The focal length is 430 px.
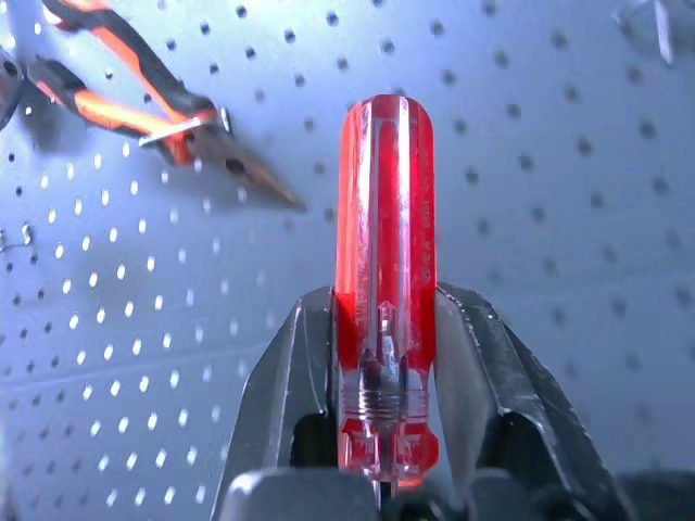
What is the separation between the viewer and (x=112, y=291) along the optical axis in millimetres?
262

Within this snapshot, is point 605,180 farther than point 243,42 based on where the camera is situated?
No

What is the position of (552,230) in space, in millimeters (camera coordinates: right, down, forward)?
(93, -15, 193)

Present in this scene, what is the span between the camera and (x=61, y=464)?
0.274 m

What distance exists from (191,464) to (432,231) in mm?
213

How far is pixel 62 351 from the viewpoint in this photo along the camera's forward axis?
276 millimetres

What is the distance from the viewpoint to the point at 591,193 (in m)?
0.188

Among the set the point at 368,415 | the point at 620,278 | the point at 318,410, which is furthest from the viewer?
the point at 620,278

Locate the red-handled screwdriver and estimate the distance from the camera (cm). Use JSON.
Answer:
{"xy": [386, 272], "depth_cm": 9.8}

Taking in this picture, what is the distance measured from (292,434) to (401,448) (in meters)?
0.042

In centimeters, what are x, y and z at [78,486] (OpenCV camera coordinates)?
(-16.9, 14.1, 26.8)

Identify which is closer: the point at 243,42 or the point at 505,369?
the point at 505,369

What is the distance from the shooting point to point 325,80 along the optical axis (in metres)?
0.221

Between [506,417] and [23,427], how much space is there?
1.114 feet

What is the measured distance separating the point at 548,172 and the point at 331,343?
15.8cm

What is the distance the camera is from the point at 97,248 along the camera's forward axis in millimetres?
265

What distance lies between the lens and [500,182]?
0.198m

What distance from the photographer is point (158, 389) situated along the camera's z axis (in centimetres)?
25.0
